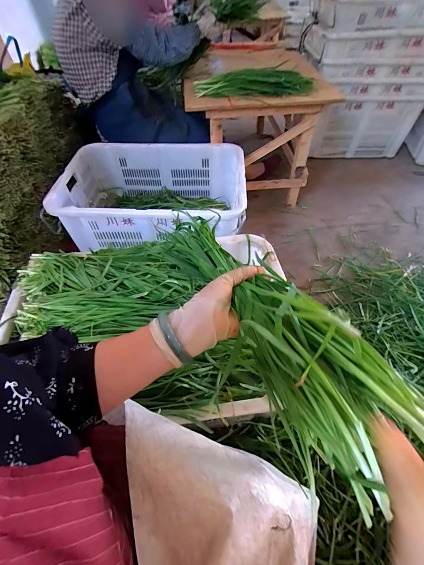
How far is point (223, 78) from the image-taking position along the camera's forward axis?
108.5cm

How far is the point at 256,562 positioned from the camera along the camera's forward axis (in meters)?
0.313

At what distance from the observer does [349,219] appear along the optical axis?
1450 millimetres

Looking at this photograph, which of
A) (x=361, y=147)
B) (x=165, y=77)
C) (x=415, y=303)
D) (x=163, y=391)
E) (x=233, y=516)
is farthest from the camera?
(x=361, y=147)

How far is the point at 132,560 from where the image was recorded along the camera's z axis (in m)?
0.296

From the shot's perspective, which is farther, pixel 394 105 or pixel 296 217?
pixel 394 105

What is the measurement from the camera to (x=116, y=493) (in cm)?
33.6

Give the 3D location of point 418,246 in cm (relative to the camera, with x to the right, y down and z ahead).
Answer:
(98.5, -17.1, 130.4)

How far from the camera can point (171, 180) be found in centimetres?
128.9

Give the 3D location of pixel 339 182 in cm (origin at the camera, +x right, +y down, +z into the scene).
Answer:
(78.0, -61.3, 167.1)

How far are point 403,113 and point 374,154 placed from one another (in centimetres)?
25.1

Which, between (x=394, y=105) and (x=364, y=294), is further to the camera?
(x=394, y=105)

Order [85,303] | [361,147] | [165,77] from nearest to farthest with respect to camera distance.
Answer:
1. [85,303]
2. [165,77]
3. [361,147]

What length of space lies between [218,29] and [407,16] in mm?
930

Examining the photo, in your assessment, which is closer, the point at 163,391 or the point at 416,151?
the point at 163,391

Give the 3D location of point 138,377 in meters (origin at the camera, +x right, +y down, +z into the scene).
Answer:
(-0.079, 0.103, 0.294)

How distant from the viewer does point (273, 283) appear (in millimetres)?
354

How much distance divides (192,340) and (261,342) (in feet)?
0.252

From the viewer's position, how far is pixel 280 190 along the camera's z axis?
1.447 metres

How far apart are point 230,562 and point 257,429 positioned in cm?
45.2

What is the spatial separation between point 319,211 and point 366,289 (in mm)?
553

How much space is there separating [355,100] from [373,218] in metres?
0.731

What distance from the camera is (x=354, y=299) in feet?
3.596
